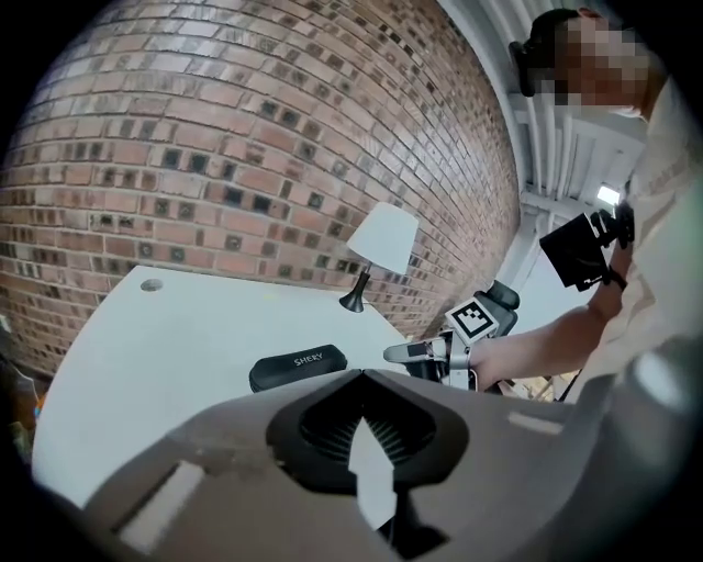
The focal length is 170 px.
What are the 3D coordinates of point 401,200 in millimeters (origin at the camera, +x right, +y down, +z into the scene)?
(183, -347, 617)

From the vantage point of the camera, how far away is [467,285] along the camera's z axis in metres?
1.55

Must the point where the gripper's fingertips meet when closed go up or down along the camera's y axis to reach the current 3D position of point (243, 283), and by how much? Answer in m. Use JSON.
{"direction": "up", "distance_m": 0.058}

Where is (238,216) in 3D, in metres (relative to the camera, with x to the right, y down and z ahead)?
(-0.313, -0.184, 0.369)

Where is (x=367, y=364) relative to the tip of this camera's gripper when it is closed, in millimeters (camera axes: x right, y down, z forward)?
(18, 134, 257)

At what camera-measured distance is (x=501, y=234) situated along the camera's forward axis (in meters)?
1.54

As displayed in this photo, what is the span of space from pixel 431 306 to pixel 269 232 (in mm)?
1222

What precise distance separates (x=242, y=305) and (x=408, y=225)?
493mm

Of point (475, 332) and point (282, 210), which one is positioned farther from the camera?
point (282, 210)

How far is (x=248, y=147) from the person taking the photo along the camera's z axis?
0.30m

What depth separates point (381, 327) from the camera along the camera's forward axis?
1.808 feet

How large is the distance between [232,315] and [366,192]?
0.54m

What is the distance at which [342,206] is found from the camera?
0.51 m

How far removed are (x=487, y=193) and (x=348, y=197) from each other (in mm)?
1180

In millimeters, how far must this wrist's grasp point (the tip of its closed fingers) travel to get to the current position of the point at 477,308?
224

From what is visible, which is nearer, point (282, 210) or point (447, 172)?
point (282, 210)

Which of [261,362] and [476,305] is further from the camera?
[476,305]

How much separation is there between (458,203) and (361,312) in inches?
33.56

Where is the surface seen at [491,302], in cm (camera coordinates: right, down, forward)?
(113.3, 14.2, 116.3)

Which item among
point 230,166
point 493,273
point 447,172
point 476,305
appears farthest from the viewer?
point 493,273

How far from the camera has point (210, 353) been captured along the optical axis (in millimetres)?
216

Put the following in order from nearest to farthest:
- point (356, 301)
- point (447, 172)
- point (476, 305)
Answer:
point (476, 305)
point (356, 301)
point (447, 172)

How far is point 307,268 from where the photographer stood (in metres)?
0.56

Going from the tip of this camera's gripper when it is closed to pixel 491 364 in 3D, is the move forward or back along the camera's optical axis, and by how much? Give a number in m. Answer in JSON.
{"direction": "forward", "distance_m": 0.080}

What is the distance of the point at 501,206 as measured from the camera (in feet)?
4.00

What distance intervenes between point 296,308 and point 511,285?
9.790ft

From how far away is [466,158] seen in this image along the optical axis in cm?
68.6
